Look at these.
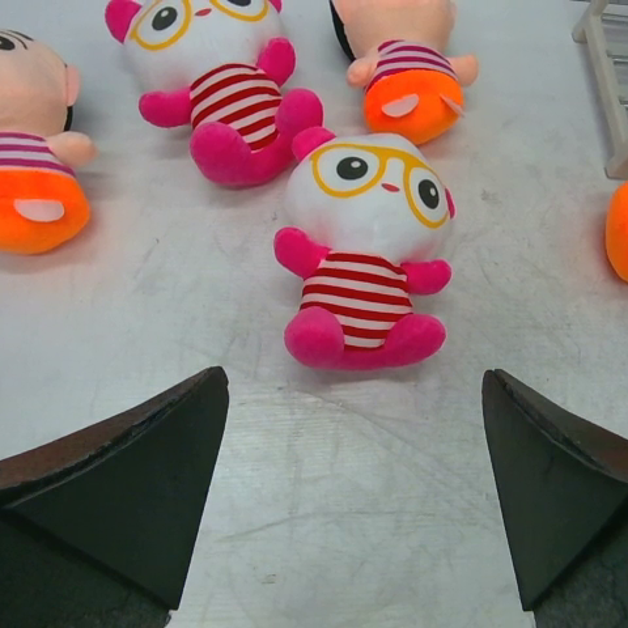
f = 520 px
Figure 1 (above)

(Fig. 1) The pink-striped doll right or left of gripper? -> left
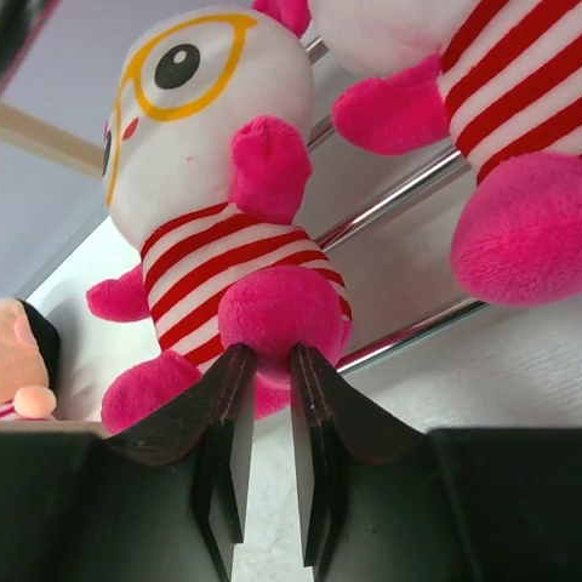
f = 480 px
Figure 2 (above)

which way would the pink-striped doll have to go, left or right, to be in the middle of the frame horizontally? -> left
